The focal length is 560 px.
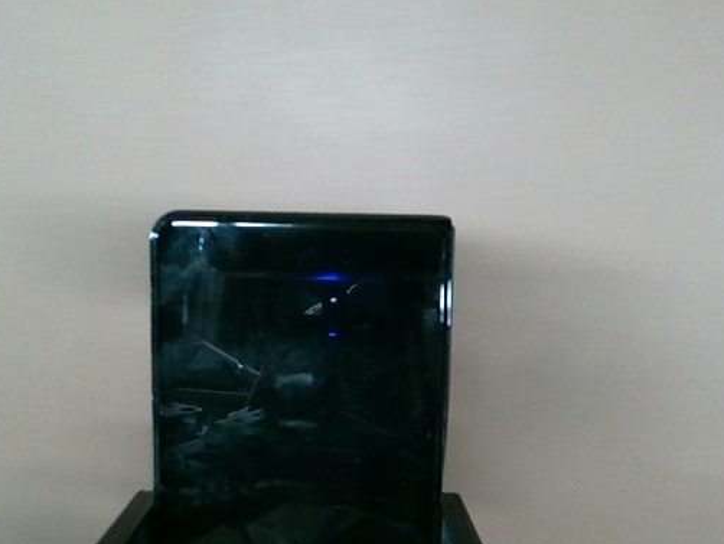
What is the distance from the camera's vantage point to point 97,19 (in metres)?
0.189

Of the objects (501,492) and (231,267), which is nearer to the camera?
(231,267)

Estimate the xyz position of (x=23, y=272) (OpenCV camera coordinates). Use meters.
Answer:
(-0.127, 0.000, 0.203)

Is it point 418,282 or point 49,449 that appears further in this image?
point 49,449

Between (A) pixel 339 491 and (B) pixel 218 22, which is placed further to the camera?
(B) pixel 218 22

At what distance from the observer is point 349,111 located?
19.5 centimetres

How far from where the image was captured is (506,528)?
0.728ft

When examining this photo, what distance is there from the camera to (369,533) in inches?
5.11

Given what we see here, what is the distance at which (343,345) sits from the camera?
127mm

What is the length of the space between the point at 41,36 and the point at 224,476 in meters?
0.163

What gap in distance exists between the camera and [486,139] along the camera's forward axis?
197 mm

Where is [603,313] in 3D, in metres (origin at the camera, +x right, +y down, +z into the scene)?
(0.088, 0.016, 0.208)

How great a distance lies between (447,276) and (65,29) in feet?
0.522

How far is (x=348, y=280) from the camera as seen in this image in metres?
0.127

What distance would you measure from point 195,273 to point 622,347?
0.527 ft

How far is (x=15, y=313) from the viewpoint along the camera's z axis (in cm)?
20.6

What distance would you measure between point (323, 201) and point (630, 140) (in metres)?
0.107

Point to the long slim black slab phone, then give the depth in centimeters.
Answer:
(299, 368), 12.7 centimeters
